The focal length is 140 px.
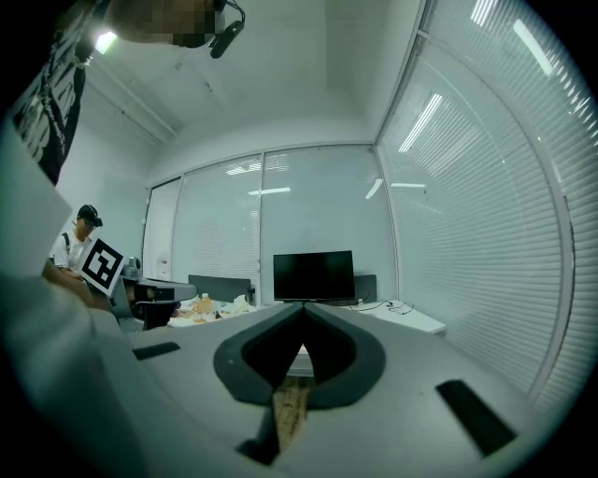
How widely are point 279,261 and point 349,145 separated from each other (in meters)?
1.407

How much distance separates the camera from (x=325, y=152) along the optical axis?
4.487 ft

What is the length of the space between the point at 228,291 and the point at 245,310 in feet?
1.146

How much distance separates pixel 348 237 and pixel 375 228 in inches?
10.23

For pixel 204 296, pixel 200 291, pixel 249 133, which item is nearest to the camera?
pixel 204 296

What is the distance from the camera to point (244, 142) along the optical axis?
1.525 meters

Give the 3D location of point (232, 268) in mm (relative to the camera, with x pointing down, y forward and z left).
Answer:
(322, 1313, 690)

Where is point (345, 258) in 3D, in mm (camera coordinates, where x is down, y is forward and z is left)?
(163, 1016, -326)

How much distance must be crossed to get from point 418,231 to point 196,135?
314.5 centimetres

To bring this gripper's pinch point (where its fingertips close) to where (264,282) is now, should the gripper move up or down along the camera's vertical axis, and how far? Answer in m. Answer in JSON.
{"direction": "down", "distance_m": 0.376}

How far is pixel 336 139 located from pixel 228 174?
1311 millimetres

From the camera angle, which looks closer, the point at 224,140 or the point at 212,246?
the point at 212,246

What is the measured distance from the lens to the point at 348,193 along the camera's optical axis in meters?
1.268

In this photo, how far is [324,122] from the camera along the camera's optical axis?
1.423 m

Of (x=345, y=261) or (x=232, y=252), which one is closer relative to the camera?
(x=345, y=261)

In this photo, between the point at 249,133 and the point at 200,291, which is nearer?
the point at 200,291

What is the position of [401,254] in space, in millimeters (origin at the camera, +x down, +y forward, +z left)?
(156, 1060, -857)

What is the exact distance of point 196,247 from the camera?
4.643 feet

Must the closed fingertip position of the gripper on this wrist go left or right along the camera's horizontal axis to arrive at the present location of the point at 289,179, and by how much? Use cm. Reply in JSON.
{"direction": "left", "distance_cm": 11.5}

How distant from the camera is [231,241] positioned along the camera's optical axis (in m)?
1.357

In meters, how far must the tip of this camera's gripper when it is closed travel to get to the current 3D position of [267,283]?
1.241

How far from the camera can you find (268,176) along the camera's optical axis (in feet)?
4.627

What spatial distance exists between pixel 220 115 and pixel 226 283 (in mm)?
2555

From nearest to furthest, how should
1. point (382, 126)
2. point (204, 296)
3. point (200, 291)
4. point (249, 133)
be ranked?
point (204, 296)
point (382, 126)
point (200, 291)
point (249, 133)

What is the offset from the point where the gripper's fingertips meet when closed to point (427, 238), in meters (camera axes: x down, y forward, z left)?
(-0.038, 0.624, -0.817)

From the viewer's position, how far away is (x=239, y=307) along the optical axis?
101.1 cm

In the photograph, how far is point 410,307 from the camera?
83.5 centimetres
